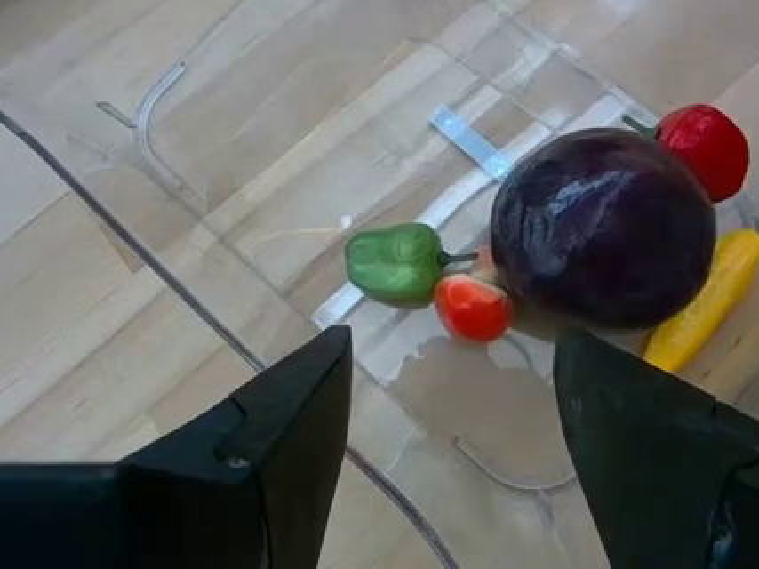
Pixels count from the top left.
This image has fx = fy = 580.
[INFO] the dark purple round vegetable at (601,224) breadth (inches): 2.5
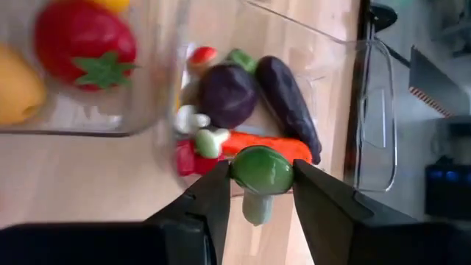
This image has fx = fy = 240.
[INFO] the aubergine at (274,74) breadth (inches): 1.5
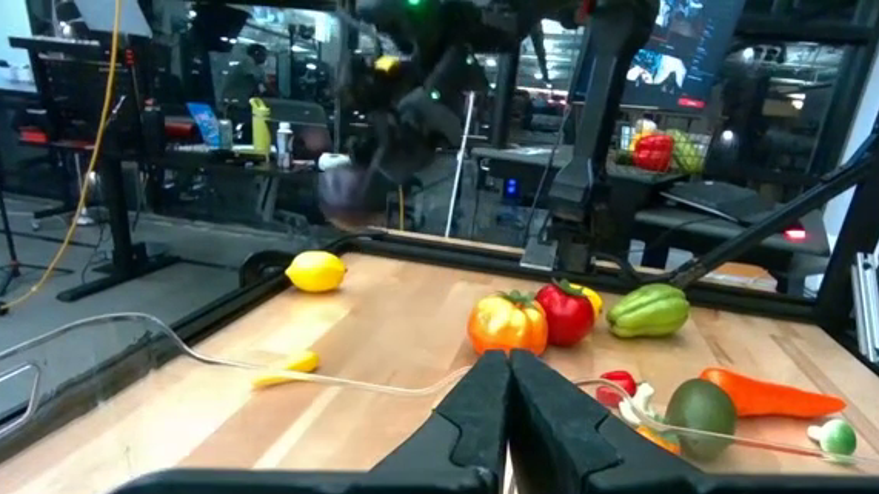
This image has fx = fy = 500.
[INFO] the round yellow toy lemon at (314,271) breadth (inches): 1.9
